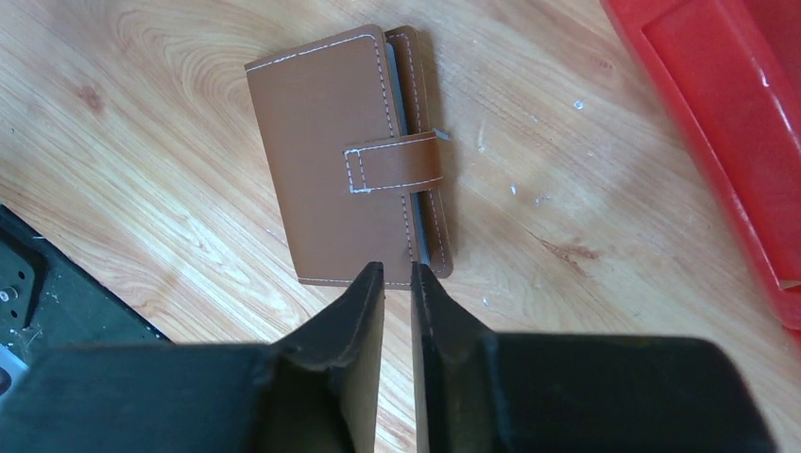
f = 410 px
Operator: Is the gap between the fingertips and the card holder at 337,90 smaller than 20 cm?
Robot: yes
Operator: After going 5 cm forward, am I still short of the strap at 396,164?
Robot: no
Operator: Does the extended centerline of the gripper come within 4.8 cm of the strap at 396,164?
Robot: yes
